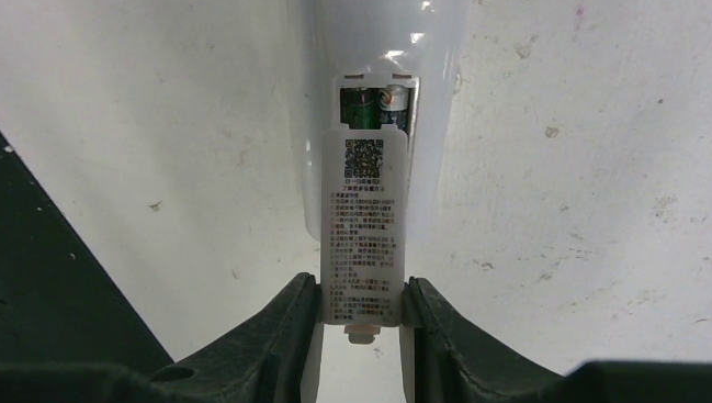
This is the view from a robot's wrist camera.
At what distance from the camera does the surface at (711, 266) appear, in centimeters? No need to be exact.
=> 24 centimeters
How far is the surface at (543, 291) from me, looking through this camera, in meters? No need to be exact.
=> 0.24 meters
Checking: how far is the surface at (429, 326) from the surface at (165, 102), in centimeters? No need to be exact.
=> 12 centimeters
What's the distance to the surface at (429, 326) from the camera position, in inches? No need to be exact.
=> 4 inches
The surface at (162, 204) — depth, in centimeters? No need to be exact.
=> 19 centimeters
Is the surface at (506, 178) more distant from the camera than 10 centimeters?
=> yep
